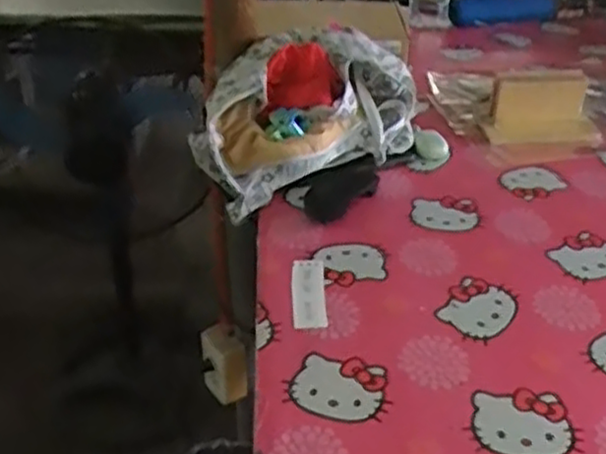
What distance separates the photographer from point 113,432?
169.5cm

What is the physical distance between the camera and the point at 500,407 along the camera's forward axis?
60.6cm

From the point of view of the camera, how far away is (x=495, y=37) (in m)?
1.429

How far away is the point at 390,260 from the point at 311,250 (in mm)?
93

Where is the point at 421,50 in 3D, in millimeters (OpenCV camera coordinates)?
(234, -348, 1450)

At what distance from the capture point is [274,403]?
24.14 inches

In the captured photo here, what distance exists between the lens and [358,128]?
94.3 centimetres

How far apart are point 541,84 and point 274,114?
15.13 inches

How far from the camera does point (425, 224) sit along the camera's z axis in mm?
833

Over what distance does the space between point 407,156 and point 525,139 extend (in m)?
0.192

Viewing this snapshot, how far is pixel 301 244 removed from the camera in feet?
2.693

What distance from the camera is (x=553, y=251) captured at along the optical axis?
78.7 cm

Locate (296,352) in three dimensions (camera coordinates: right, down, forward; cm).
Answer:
(-0.6, 11.2, 66.3)

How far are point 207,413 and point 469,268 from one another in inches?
42.17

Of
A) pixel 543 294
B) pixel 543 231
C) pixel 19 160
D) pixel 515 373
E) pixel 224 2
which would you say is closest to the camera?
pixel 515 373

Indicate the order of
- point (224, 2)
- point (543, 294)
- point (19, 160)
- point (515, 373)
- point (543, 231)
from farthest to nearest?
point (19, 160) > point (224, 2) > point (543, 231) > point (543, 294) > point (515, 373)

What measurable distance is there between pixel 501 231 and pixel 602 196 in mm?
159

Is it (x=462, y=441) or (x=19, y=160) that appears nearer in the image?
(x=462, y=441)

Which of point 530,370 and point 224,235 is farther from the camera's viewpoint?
point 224,235

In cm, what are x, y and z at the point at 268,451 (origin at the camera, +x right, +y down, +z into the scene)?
(-2.7, 17.4, 57.3)

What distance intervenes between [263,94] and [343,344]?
0.373 m

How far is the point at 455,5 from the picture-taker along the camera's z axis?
1430mm
